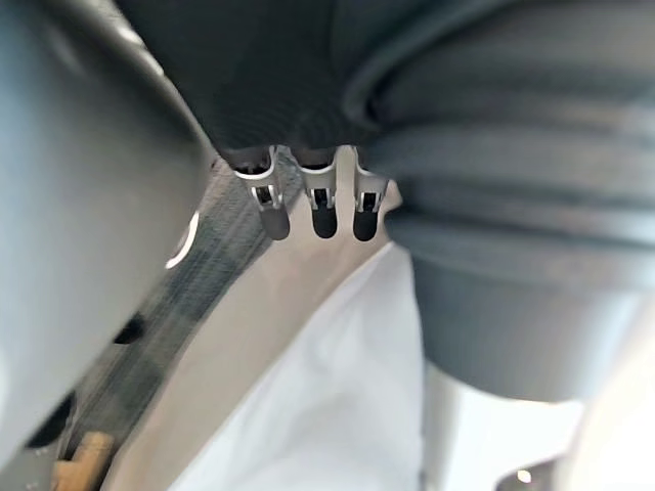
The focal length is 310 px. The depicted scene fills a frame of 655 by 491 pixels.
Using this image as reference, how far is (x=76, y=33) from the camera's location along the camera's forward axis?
0.322 ft

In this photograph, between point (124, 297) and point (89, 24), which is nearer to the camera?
point (89, 24)

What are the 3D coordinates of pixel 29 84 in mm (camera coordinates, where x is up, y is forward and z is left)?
(50, 89, 89)

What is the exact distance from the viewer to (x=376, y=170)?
2.98 inches

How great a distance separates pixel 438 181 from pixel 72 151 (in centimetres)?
11.4

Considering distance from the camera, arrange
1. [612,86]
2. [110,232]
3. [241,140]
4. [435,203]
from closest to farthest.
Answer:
[612,86] < [435,203] < [241,140] < [110,232]

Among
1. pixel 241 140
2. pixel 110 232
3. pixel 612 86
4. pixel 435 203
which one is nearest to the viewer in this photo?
pixel 612 86

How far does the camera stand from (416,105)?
61mm

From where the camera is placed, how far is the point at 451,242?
0.065 metres

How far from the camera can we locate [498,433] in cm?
9.0

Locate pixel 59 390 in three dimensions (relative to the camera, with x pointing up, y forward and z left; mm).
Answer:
(-53, 120, 108)

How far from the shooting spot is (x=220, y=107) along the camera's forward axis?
80 millimetres

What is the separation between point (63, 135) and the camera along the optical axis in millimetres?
98

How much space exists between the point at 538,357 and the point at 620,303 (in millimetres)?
19

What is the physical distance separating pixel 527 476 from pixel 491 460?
5.0 cm

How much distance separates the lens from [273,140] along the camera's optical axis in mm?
88

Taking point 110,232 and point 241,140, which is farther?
point 110,232

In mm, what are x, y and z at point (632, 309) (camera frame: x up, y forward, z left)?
(-11, 63, -60)

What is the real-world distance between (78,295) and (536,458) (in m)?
0.159

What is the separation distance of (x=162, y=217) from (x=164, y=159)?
0.081 feet

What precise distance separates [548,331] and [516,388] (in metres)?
0.018

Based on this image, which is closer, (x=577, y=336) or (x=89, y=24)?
(x=577, y=336)

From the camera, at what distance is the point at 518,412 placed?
0.270 feet
